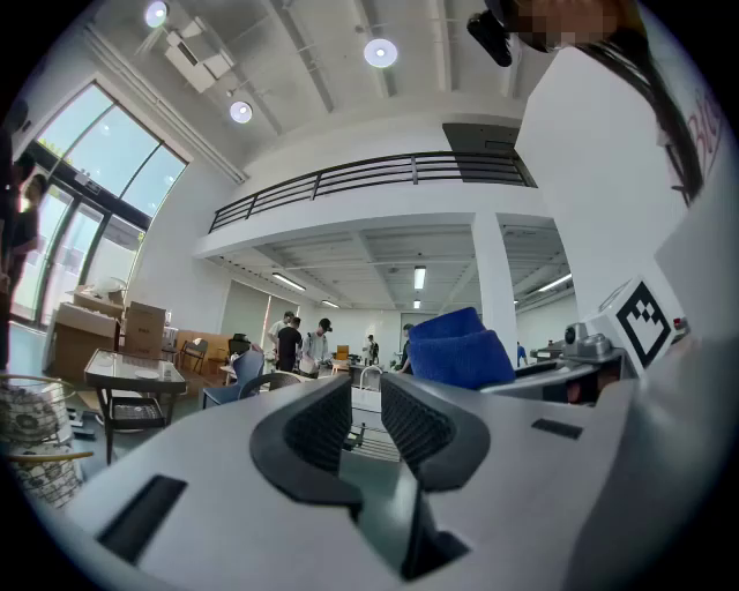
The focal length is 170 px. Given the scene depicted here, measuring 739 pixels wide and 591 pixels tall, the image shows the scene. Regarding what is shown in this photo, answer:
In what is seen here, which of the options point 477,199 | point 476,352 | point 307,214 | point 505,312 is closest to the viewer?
point 476,352

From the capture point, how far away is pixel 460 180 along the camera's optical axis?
75.25 inches

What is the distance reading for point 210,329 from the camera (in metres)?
3.383

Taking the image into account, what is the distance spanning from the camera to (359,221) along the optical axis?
1869 millimetres

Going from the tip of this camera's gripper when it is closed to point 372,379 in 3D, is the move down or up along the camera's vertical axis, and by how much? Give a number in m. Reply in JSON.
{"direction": "down", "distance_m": 2.036}

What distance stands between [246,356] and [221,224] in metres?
3.401

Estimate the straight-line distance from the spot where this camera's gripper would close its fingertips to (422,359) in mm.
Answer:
61

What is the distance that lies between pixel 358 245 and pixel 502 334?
6.835ft

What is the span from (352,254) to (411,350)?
3.136 m

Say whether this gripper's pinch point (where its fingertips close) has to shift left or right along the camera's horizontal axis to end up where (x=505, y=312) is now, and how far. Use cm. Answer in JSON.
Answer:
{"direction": "right", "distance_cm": 115.5}

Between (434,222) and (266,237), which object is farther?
(266,237)

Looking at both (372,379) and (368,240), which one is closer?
(368,240)

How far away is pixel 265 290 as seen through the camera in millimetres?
5230

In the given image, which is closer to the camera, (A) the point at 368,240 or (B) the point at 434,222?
(B) the point at 434,222

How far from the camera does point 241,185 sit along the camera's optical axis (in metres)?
3.548

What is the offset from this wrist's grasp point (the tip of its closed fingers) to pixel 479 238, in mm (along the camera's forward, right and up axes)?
(1413, 1112, 596)

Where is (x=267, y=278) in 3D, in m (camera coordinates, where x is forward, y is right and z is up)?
(5.134, -3.208, 0.446)

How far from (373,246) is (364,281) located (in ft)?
5.769

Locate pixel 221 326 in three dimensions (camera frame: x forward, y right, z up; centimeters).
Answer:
(369.3, -378.2, -86.8)

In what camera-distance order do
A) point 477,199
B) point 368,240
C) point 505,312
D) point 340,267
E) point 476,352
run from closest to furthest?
point 476,352 → point 505,312 → point 477,199 → point 368,240 → point 340,267

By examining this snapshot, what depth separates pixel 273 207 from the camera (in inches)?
104.95

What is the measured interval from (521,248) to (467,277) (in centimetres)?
123.4

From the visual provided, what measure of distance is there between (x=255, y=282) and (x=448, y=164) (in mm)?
5627

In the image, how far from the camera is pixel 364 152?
2.518m

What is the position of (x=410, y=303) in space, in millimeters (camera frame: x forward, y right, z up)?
(5406, 1360, -328)

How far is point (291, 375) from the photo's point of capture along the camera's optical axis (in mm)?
1392

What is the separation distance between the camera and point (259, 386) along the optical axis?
1289 mm
